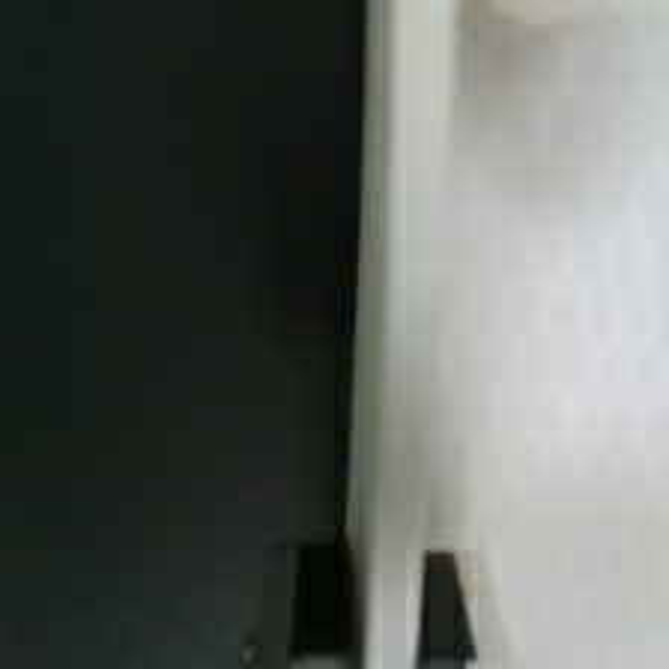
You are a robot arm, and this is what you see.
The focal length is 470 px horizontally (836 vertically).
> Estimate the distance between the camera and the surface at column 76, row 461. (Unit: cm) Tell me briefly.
11.3 centimetres from the camera.
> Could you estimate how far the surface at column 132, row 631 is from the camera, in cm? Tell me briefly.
It's roughly 11.9 centimetres from the lens.
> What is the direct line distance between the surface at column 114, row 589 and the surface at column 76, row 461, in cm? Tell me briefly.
Just about 2.1 centimetres.
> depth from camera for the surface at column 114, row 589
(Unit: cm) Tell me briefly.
About 11.8 centimetres.
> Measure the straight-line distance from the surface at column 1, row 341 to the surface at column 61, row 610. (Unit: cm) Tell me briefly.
Around 4.0 centimetres, point to point.
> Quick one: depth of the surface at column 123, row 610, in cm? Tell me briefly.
Maybe 11.9 centimetres.
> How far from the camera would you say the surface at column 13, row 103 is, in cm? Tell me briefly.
10.1 centimetres, roughly.
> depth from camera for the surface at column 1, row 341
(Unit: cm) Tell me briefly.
Its depth is about 10.9 centimetres.
